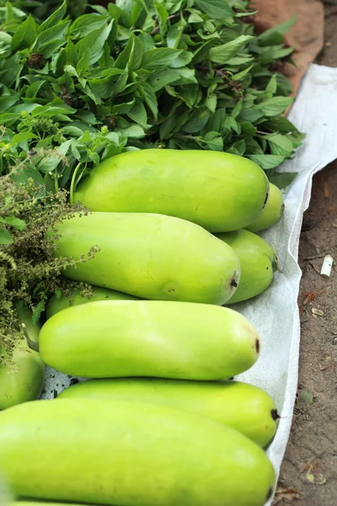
Q1. Determine whether the green leaf at <228, 49> or the elongated green vegetable at <149, 341> is closer to the camera.
A1. The elongated green vegetable

Q2. Is it the case that the point at <114, 313> lies farther from the camera than the herb stem at <73, 183>? Yes or no?
A2. No

Q3. Depth to the point at <221, 385>, please. In inches, please.
A3. Approximately 32.9 inches

Q4. Where along the depth axis is the point at <93, 293>, counting from the camera, in inches?
A4. Approximately 36.3 inches

Q5. What's the range from the camera to the point at <101, 341>, in inches?
A5. Approximately 32.6 inches

Q6. Kindly provide the distance between the point at <93, 293> and the herb stem at <73, 183>. In inches, please.
A6. Approximately 5.7 inches

Q7. How much is the distance from the point at <221, 385> to the elongated green vegetable at <149, 341>, in inches?
A7. Approximately 3.6 inches

